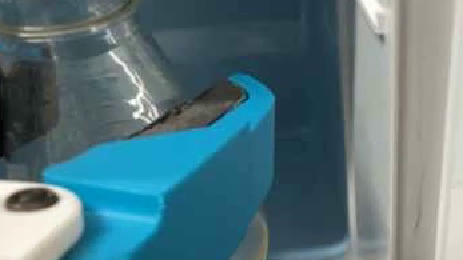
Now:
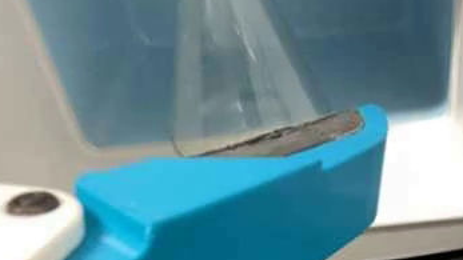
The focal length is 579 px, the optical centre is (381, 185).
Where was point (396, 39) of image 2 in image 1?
[302, 150]
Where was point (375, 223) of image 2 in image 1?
out of view
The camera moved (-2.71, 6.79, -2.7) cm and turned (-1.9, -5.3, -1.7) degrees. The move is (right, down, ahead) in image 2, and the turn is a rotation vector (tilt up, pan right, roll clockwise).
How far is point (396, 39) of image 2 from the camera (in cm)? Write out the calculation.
Match in image 1: (302, 150)
Lens distortion: small
With the camera's turn undone = (302, 150) rotated by (1.9, 5.3, 1.7) degrees = (357, 130)
Shift in y = 130 − 39 = 91 px
Pixels from centre = 130 − 185 = -55 px
Depth = (focal length × move down − pixels from centre × move ahead) / shift = (579 × 6.79 − (-55) × (-2.7)) / 91 = (3931.41 − 148.5) / 91 = 3782.91 / 91 = 41.6 cm
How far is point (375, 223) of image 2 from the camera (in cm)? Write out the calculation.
Match in image 1: out of view, so can't triangulate
Depth by eye ≈ 27.3 cm
